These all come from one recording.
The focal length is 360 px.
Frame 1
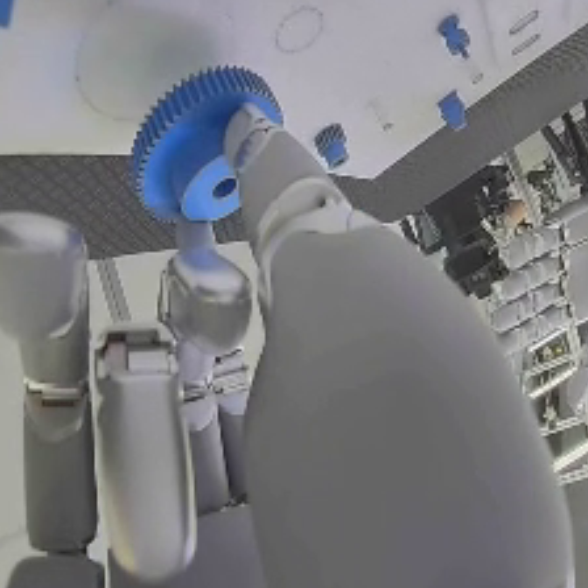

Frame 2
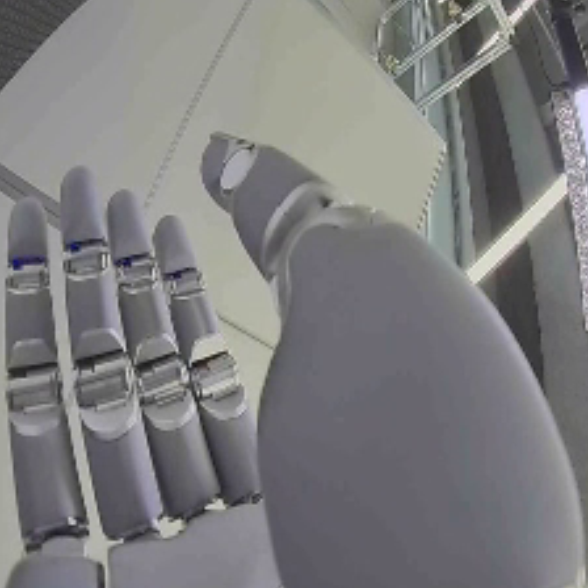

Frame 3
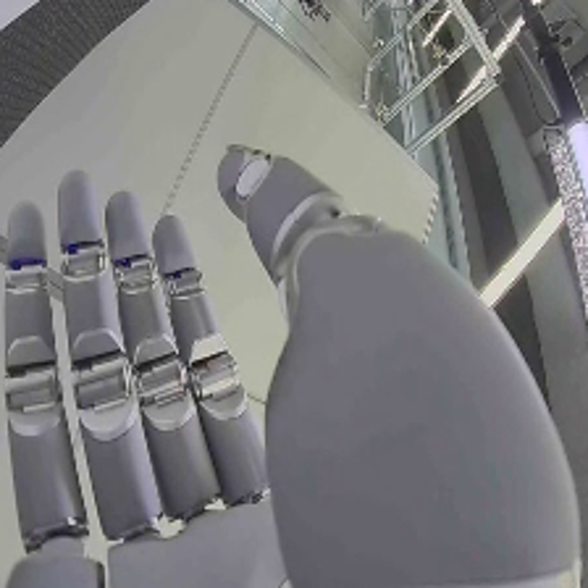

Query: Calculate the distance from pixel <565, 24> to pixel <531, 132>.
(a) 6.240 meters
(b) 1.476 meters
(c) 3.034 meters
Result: b
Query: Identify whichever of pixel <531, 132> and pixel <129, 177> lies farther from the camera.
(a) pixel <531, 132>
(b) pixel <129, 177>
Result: a
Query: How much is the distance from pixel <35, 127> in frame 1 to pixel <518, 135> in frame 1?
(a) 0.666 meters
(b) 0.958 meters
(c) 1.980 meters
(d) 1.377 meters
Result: a
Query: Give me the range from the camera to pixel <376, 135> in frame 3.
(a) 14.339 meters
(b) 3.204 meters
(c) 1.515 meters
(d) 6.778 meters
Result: c
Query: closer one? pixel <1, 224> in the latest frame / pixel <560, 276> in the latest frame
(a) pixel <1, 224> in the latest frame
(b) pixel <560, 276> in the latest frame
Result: a
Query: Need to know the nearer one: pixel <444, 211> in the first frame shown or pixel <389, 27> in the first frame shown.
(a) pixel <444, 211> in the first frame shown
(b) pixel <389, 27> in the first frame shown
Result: b
